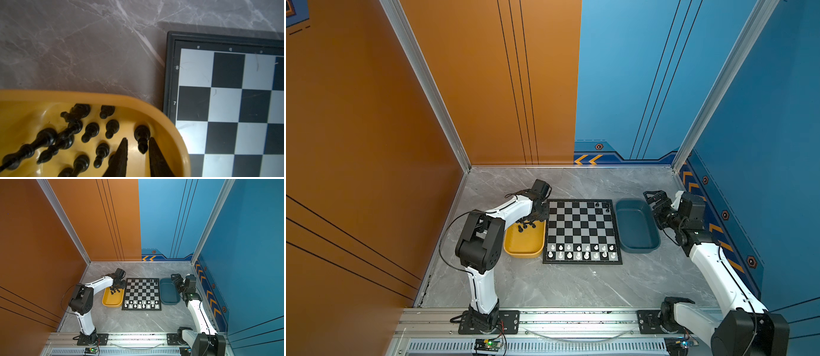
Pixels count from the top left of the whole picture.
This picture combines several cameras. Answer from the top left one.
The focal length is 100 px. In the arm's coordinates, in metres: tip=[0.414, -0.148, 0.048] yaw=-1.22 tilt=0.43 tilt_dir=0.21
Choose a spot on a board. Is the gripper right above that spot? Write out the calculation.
Board: pixel (170, 77)
Where the gripper would land: (136, 134)
Error right in the image: about 0.035 m
Error up in the image: about 0.060 m
Image right, in the arm's axes = (cos(yaw), sin(yaw)) = (cos(-1.22), sin(-1.22)) = (0.344, -0.939)
Image up, in the arm's axes = (-sin(yaw), cos(yaw)) = (0.939, 0.344)
Move = error right * image right + error up * image up = 0.035 * (0.344, -0.939) + 0.060 * (0.939, 0.344) = (0.068, -0.012) m
New position = tip + move = (0.414, -0.148) + (0.068, -0.012) = (0.482, -0.160) m
Distance to move = sqrt(0.068^2 + (-0.012)^2) = 0.069 m
Lined up (within 0.02 m)? 0.069 >= 0.02, so no
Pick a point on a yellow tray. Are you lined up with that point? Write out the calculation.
Yellow tray: pixel (161, 121)
Where the gripper would land: (136, 134)
Error right in the image: about 0.012 m
Error up in the image: about 0.033 m
Image right, in the arm's axes = (cos(yaw), sin(yaw)) = (cos(-1.22), sin(-1.22)) = (0.344, -0.939)
Image up, in the arm's axes = (-sin(yaw), cos(yaw)) = (0.939, 0.344)
Move = error right * image right + error up * image up = 0.012 * (0.344, -0.939) + 0.033 * (0.939, 0.344) = (0.035, 0.000) m
New position = tip + move = (0.414, -0.148) + (0.035, 0.000) = (0.449, -0.148) m
Distance to move = sqrt(0.035^2 + 0.000^2) = 0.035 m
Lined up (within 0.02 m)? 0.035 >= 0.02, so no
